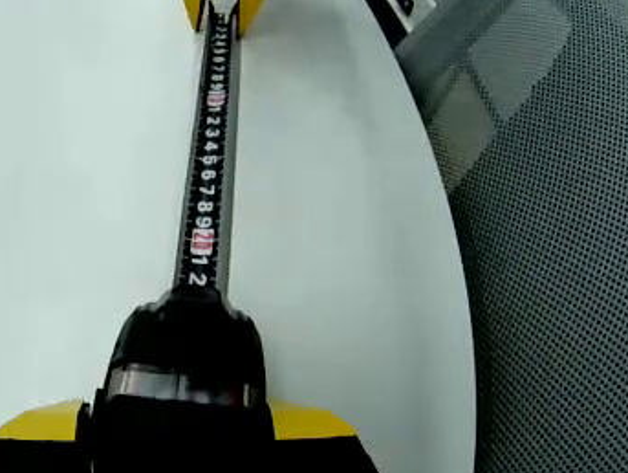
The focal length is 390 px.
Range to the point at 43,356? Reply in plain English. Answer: 140 mm from the camera.
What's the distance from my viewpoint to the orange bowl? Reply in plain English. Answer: I can't see the orange bowl here.
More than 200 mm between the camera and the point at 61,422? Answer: nope
